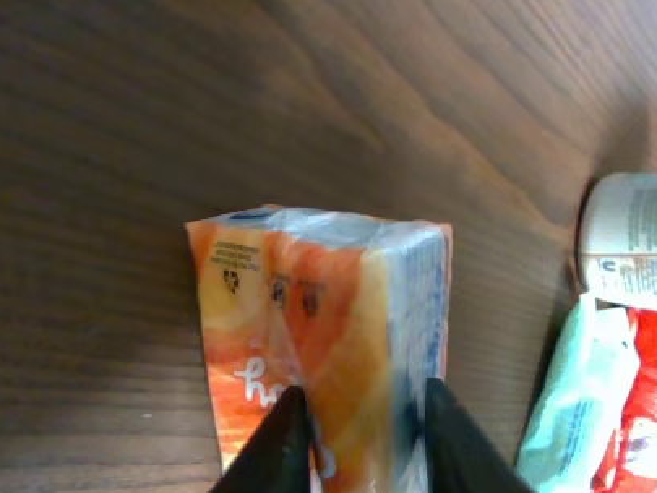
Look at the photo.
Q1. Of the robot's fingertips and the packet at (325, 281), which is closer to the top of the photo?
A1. The packet at (325, 281).

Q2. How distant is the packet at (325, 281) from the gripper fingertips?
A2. 1.3 in.

